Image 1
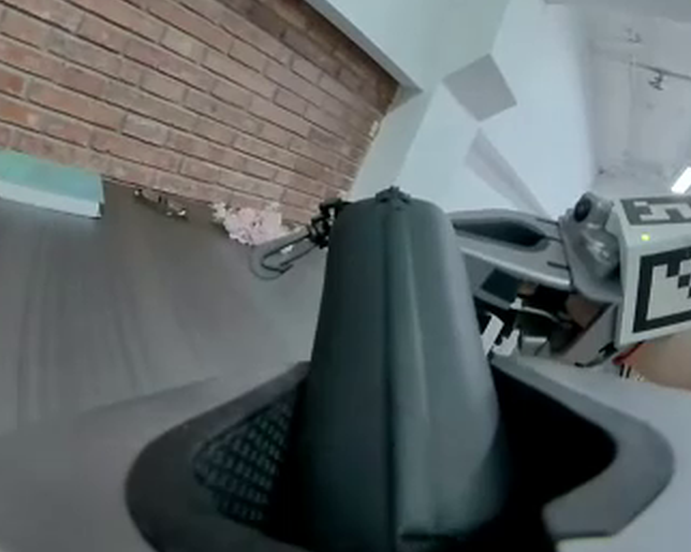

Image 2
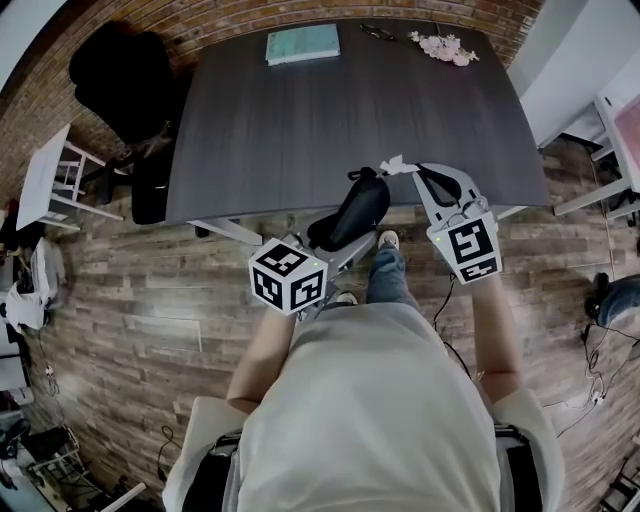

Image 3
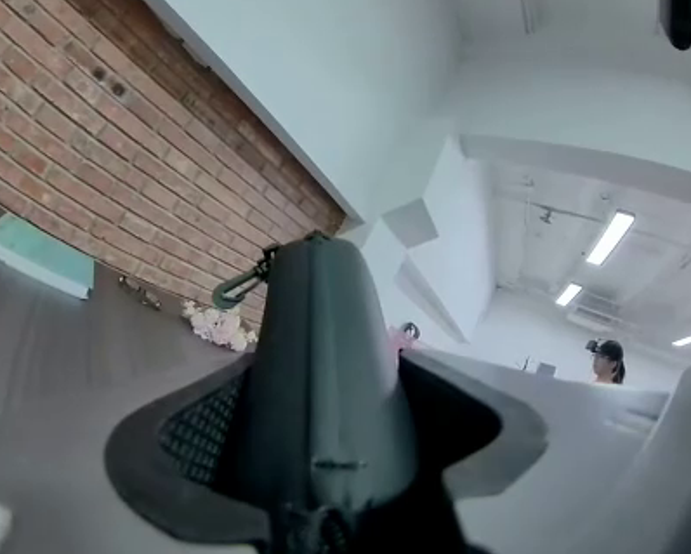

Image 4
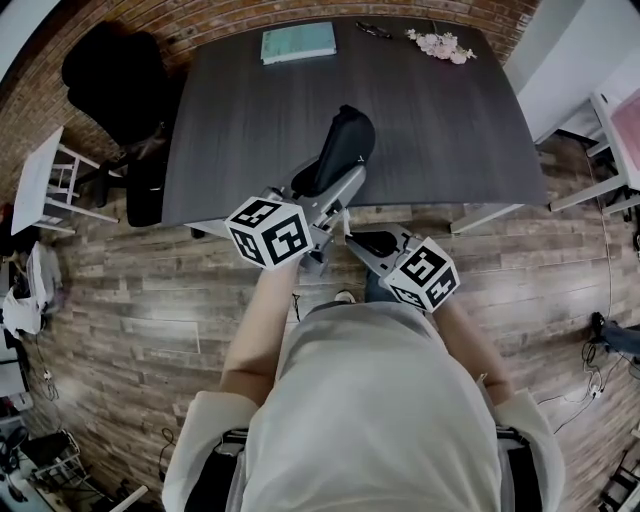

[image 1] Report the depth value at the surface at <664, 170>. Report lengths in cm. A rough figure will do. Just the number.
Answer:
342
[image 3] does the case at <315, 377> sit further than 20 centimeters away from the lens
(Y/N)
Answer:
N.
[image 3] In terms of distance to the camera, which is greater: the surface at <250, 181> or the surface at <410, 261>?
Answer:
surface at <410, 261>
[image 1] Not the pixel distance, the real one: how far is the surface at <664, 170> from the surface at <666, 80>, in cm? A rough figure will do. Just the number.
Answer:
247
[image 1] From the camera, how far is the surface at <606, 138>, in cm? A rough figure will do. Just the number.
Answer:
364
